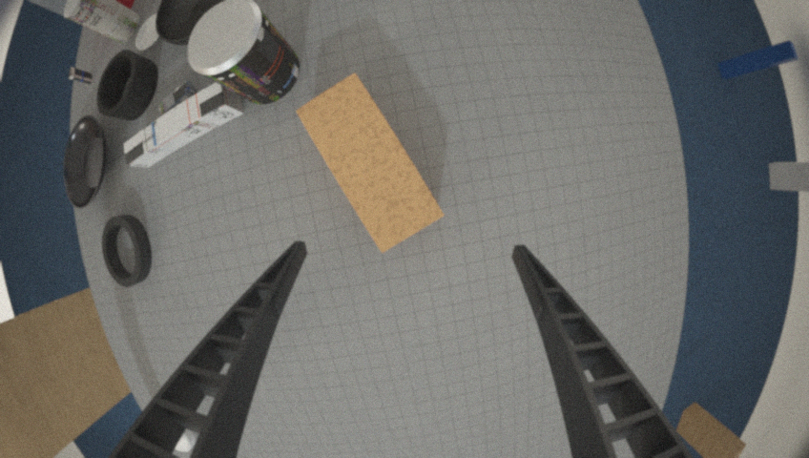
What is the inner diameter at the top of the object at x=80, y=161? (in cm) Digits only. 13.5
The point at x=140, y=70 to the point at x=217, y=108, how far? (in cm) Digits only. 16.7
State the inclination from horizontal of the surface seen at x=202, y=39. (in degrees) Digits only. 0
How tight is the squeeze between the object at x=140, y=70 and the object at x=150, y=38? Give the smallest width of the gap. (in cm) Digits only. 1.2
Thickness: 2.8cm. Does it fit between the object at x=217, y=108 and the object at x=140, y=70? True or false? true
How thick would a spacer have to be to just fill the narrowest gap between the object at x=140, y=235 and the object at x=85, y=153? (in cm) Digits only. 4.2
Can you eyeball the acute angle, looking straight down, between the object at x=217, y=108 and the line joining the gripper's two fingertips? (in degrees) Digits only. 18
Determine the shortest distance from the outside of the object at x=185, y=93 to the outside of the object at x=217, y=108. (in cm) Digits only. 1.7
